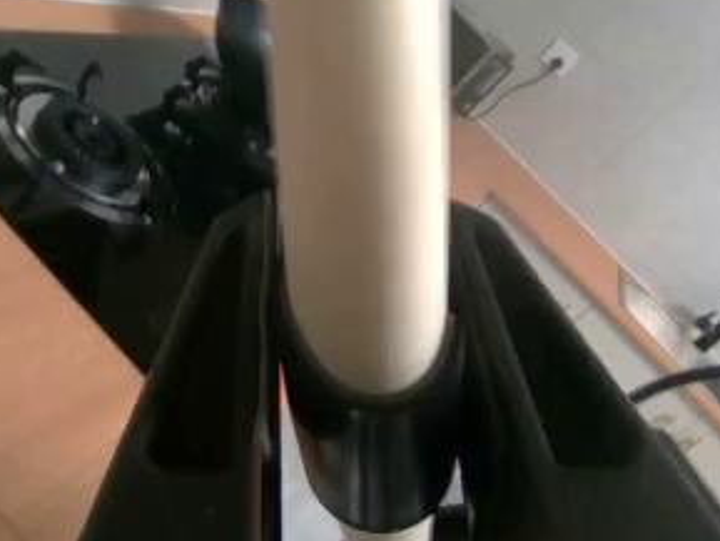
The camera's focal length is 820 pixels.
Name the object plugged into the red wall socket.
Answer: The socket is white, not red; a dark appliance's cord seems to run to it.
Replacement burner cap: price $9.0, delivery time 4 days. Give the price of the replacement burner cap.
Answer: $9.0
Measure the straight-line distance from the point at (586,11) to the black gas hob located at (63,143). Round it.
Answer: 135 centimeters
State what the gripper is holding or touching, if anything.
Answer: The black gripper appears to be holding a black cylindrical piece with a smooth cream-coloured shaft.
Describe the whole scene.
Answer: A wrist or hand-held camera looks down past black gripper jaws and a cream-coloured cylindrical object that fills the middle of the view. Behind it is a kitchen with a black gas stove on the left, wood-toned counter surfaces and a pale floor or wall area. A white socket with a plugged-in cord is at the upper right.
